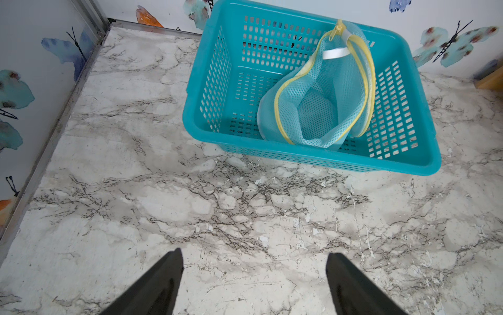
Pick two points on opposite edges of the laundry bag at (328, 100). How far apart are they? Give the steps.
Real size ≈ 16.9 cm
Endpoints: (296, 69), (363, 134)
Apparent size = √((363 − 296)² + (134 − 69)²) = 93 px
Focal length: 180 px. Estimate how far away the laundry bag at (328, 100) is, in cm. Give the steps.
Distance from the camera = focal length × real size ÷ apparent size = 180 × 16.9 ÷ 93 = 32.7 cm
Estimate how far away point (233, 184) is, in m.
0.302
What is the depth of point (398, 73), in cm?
31.2
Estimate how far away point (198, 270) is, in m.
0.256
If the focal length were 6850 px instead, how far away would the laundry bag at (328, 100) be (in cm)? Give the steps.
Distance from the camera = focal length × real size ÷ apparent size = 6850 × 16.9 ÷ 93 = 1244.8 cm
